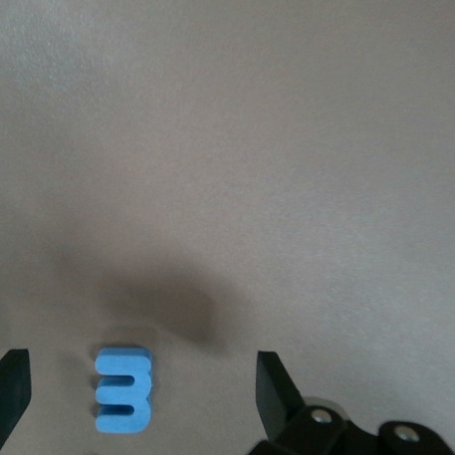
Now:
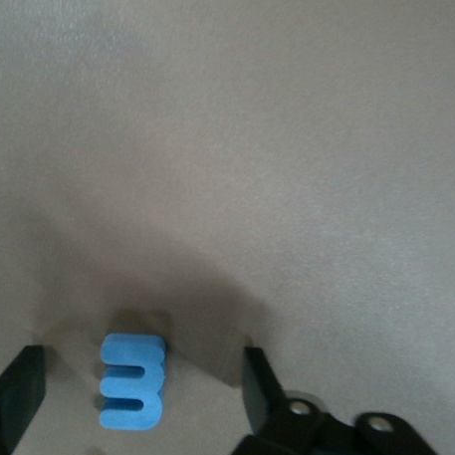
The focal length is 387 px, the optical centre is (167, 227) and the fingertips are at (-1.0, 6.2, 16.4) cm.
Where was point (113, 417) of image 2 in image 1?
[107, 422]
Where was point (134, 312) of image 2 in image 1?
[124, 327]
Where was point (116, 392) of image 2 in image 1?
[110, 399]
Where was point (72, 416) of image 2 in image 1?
[71, 424]
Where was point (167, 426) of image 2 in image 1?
[156, 429]
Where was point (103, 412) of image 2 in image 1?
[98, 418]
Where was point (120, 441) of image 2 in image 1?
[115, 444]
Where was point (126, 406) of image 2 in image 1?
[119, 411]
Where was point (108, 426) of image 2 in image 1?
[103, 431]
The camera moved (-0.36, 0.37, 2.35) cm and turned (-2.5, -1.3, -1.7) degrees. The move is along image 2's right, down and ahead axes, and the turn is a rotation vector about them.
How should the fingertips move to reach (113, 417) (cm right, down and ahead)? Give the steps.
Match in image 1: (107, 422)
Lens distortion: small
Corrected for the turn = (107, 422) rotated by (2.5, 1.3, 1.7) degrees = (112, 399)
Disparity in y = 399 - 417 = -18 px
Pixels from centre = 399 - 227 = 172 px
Depth = (focal length × move down - pixels from centre × move ahead) / disparity = (387 × 0.37 - 172 × 2.35) / (-18) = (143.19 - 404.2) / (-18) = -261.01 / (-18) = 14.5 cm
Right of the camera = (x - centre x) × depth / focal length = (113 - 167) × 14.5 / 387 = -2.0 cm
Down from the camera = (y - centre y) × depth / focal length = (417 - 227) × 14.5 / 387 = 7.1 cm
From the fingertips = (right, down, depth) - fingertips = (-2.0, 7.1, 14.5) - (-1.0, 6.2, 16.4) = (-1.0, 0.9, -1.9) cm
If I closed now, would that point be between the fingertips? yes
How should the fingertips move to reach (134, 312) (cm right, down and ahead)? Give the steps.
Match in image 1: (124, 327)
Lens distortion: small
Corrected for the turn = (124, 327) rotated by (2.5, 1.3, 1.7) degrees = (131, 308)
Disparity in y = 308 - 312 = -4 px, too small to triangulate
Depth ≈ 14.7 cm
Right of the camera = (x - centre x) × depth / focal length = (134 - 167) × 14.7 / 387 = -1.3 cm
Down from the camera = (y - centre y) × depth / focal length = (312 - 227) × 14.7 / 387 = 3.2 cm
From the fingertips = (right, down, depth) - fingertips = (-1.3, 3.2, 14.7) - (-1.0, 6.2, 16.4) = (-0.3, -3.0, -1.7) cm
If I closed now, would that point be between the fingertips? no
